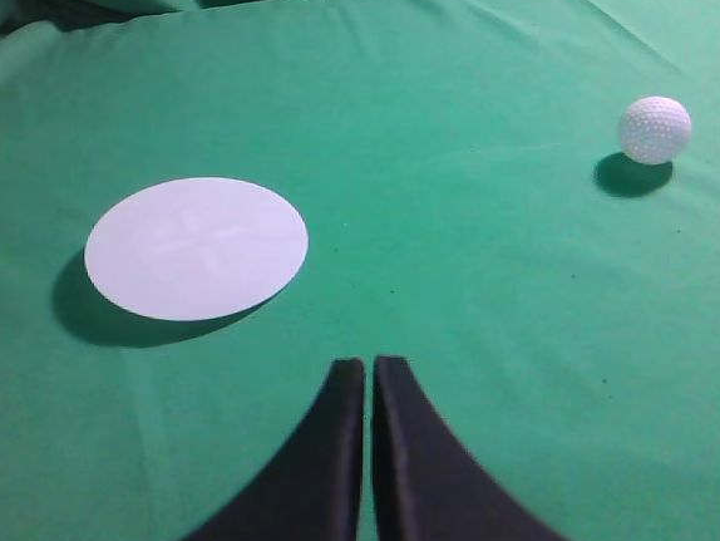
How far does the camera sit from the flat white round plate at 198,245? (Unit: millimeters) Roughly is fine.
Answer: 345
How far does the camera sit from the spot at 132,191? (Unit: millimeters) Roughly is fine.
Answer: 399
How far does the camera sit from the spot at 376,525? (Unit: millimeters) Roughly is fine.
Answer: 103
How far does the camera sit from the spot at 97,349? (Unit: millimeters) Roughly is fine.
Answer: 301
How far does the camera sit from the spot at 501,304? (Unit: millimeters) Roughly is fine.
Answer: 305
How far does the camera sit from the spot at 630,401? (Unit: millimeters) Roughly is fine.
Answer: 261
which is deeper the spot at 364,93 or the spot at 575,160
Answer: spot at 364,93
